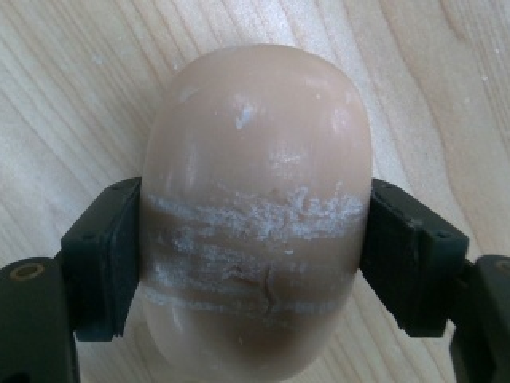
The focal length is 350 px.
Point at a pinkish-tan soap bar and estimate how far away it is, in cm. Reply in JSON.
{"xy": [255, 195], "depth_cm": 6.5}
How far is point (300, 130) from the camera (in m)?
0.066
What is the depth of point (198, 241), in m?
0.068
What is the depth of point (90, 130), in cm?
9.9
